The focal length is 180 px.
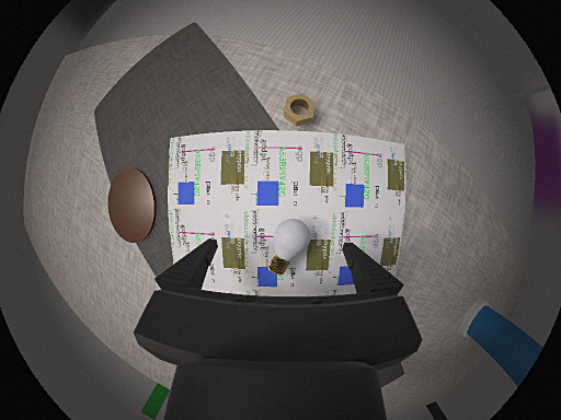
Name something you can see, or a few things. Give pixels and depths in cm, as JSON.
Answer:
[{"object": "coaster", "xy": [132, 205], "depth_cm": 16.1}, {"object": "bulb", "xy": [288, 244], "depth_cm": 12.3}, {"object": "nut", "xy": [302, 103], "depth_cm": 14.9}, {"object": "book", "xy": [275, 188], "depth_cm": 14.6}]

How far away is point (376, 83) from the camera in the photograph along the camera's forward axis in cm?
95.9

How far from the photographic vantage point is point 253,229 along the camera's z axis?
0.489ft

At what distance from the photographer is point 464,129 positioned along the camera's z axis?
97.1 centimetres

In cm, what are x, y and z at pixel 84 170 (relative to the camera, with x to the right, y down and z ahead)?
(-29.5, -6.0, 16.0)

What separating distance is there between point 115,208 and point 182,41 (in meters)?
0.231

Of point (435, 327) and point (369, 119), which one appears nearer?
point (369, 119)

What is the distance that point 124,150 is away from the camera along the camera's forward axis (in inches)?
6.23

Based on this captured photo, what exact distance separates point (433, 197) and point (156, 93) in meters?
0.347

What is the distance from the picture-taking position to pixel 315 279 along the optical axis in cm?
15.4

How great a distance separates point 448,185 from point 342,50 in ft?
4.542

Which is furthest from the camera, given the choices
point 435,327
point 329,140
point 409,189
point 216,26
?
point 216,26

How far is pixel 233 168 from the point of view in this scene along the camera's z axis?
144 millimetres

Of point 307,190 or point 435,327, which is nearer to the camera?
point 307,190

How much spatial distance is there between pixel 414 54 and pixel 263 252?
79.86 inches

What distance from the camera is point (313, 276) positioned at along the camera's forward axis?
0.503 ft

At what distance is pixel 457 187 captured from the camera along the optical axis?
16.2 centimetres

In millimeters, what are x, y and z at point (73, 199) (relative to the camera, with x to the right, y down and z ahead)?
(-340, -17, 165)
